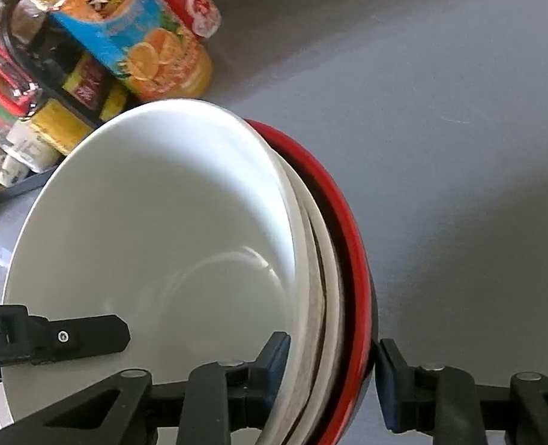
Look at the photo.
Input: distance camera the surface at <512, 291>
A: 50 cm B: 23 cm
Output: B: 23 cm
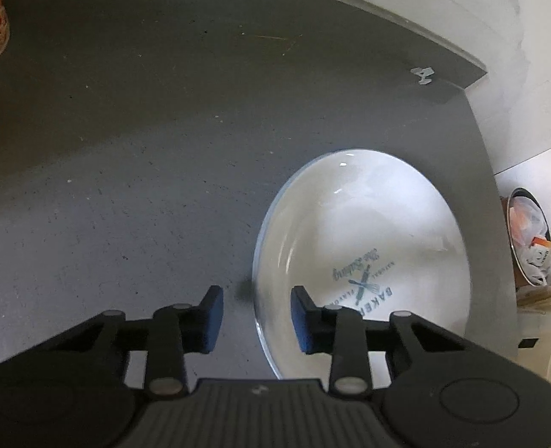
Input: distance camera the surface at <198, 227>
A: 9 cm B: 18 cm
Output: B: 18 cm
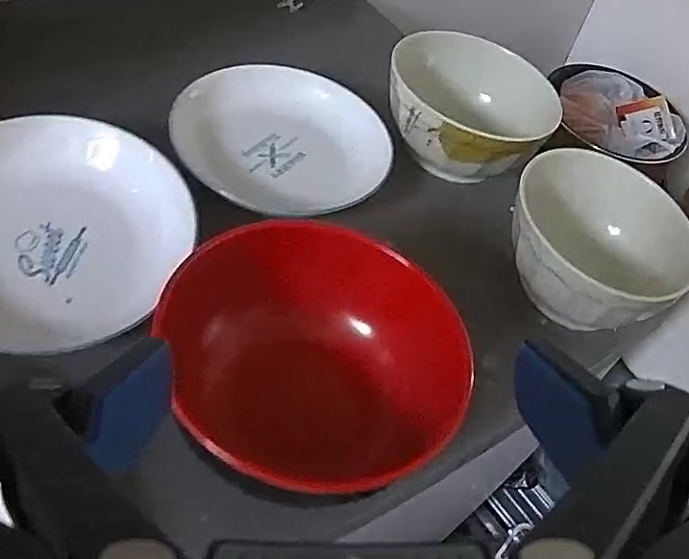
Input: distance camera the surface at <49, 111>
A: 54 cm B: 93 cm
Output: A: 54 cm
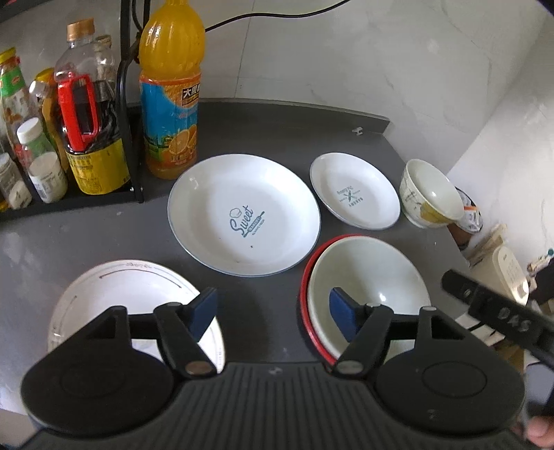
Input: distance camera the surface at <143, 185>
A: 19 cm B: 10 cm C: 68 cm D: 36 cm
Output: D: 36 cm
